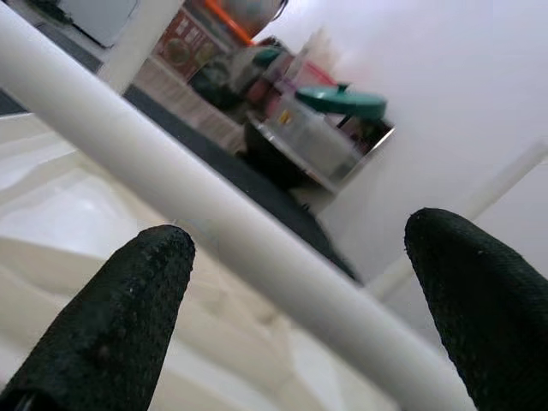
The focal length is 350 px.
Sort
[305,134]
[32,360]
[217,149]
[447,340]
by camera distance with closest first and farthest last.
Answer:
[32,360]
[447,340]
[217,149]
[305,134]

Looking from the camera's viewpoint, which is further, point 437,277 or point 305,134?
point 305,134

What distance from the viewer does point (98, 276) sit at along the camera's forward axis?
0.230 feet

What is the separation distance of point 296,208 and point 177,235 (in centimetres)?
75.7

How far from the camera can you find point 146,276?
0.073m

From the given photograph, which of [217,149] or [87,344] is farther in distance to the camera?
[217,149]

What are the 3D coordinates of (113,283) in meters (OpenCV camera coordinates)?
(-0.032, 0.015, 0.067)

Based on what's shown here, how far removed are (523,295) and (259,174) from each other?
0.809 metres

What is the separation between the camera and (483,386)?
6.8cm

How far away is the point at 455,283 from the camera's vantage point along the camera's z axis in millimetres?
78

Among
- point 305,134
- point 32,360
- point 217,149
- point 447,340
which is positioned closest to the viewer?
point 32,360

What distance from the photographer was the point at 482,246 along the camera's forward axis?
7.4 cm

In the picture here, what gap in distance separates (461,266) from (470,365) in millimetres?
20

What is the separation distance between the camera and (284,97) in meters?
1.141

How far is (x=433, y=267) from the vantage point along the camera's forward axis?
88mm

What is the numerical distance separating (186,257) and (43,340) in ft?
0.136

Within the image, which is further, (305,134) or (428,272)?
(305,134)

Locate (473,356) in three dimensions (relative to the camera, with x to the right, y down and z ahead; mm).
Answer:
(40, 31, 72)

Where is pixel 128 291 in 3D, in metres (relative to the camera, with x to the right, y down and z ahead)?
(-0.029, 0.017, 0.067)

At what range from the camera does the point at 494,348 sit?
6.6 centimetres

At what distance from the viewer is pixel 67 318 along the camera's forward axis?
60 millimetres
